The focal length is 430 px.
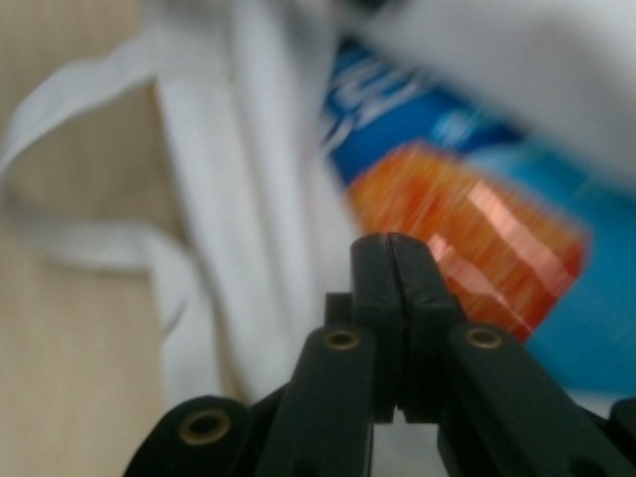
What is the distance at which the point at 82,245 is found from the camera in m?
0.241

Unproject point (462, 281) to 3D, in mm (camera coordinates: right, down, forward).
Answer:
(38, 11, 111)

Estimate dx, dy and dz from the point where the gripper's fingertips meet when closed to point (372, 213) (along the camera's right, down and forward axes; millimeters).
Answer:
(1, -14, 24)

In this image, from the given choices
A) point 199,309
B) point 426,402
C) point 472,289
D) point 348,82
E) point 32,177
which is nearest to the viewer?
point 426,402

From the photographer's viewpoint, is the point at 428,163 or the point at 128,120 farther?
the point at 128,120

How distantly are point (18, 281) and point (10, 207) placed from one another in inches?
1.96

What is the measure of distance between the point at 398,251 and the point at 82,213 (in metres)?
0.217

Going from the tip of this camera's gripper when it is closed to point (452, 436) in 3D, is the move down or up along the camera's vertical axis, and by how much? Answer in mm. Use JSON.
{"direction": "down", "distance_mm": 25}

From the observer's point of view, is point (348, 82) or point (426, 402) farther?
point (348, 82)

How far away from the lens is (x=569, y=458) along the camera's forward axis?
0.148ft

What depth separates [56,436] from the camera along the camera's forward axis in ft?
0.655

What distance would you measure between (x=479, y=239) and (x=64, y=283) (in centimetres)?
21.2

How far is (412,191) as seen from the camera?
0.440 feet

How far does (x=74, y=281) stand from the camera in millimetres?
233

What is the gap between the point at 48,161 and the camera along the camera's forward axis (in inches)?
10.67

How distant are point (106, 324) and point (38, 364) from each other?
0.116 ft

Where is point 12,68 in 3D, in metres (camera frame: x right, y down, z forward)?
(-0.211, -0.118, 0.312)

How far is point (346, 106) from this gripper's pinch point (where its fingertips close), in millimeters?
82

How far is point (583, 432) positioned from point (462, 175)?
9.3 centimetres

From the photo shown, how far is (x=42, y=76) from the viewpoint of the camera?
0.996ft

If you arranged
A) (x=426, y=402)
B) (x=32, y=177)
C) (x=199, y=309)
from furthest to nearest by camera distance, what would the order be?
(x=32, y=177), (x=199, y=309), (x=426, y=402)

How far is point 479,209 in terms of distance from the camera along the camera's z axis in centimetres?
12.3

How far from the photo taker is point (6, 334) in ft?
0.738

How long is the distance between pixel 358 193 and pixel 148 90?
0.203 metres

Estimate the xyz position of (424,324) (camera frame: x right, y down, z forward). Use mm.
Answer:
(19, 15, 76)

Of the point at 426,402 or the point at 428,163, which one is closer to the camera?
the point at 426,402

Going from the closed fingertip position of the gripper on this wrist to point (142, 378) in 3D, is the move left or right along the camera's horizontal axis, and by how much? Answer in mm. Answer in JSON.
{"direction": "left", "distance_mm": 97}
